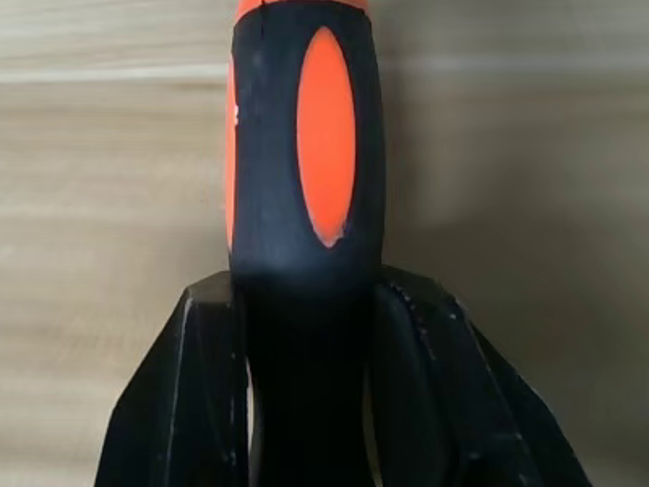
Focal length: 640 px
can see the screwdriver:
true
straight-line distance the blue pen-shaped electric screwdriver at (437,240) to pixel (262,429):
no blue pen-shaped electric screwdriver in this image
